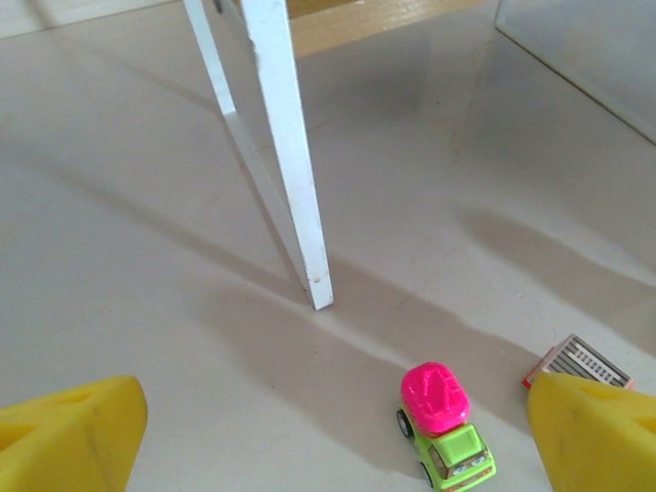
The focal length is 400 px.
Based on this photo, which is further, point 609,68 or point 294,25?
point 294,25

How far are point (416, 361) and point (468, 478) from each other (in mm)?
60

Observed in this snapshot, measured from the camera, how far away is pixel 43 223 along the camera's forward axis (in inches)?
11.30

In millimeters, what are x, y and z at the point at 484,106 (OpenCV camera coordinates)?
(129, -116, 333)

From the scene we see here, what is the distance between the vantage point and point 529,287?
23.7cm

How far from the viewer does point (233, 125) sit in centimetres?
33.5

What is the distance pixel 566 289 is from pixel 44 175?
0.382 meters

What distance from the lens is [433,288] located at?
24.0 cm

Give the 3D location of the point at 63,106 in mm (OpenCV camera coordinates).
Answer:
(-244, -128, 367)

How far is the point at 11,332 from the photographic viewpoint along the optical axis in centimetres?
23.9

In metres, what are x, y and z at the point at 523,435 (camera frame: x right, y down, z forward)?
(0.094, 0.092, 0.193)

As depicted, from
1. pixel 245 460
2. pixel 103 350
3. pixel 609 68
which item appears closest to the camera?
pixel 245 460

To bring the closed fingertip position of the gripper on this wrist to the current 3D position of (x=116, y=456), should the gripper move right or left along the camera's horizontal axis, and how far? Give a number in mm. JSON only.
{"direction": "left", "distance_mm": 46}

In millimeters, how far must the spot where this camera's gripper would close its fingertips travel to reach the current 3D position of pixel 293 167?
84

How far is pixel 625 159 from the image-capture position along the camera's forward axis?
29.1 centimetres

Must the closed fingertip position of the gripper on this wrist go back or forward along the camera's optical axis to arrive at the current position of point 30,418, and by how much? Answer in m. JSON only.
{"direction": "back", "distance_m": 0.022}

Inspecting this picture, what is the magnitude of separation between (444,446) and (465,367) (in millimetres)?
56

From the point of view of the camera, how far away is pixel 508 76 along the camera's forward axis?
1.161 feet

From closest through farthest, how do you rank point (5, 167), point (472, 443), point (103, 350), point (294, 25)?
point (472, 443)
point (103, 350)
point (5, 167)
point (294, 25)

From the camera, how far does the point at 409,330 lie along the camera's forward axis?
0.227 metres

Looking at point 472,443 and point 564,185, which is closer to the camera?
point 472,443

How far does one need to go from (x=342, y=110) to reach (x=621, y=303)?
24.2 centimetres

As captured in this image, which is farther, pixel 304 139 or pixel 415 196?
pixel 415 196

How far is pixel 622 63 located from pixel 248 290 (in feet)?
1.251

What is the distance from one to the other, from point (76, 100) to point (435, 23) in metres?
0.359

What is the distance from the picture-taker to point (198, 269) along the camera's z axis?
0.847 feet

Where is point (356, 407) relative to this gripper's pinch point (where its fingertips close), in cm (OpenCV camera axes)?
(1.2, 4.8, 11.1)
